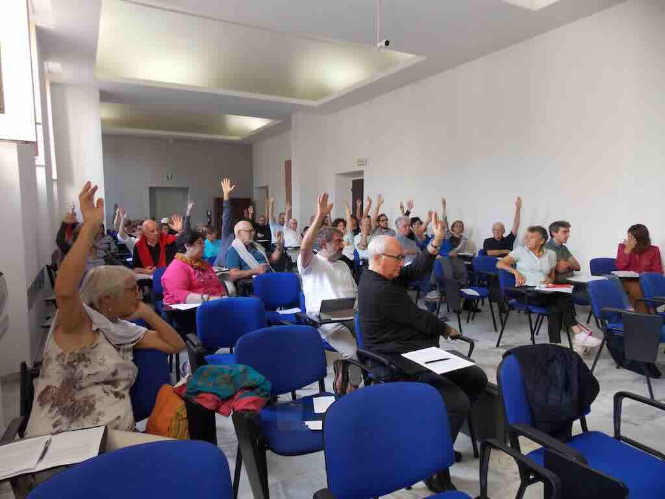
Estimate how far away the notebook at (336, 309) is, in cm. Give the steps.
Edges: (319, 310), (354, 308)
True size ≈ 23.6 cm
Apparent size = √((354 - 319)² + (310 - 308)²) = 35 px
Focal length ≈ 440 px
Distance from the camera = focal length × true size / apparent size = 440 × 23.6 / 35 = 296.7 cm
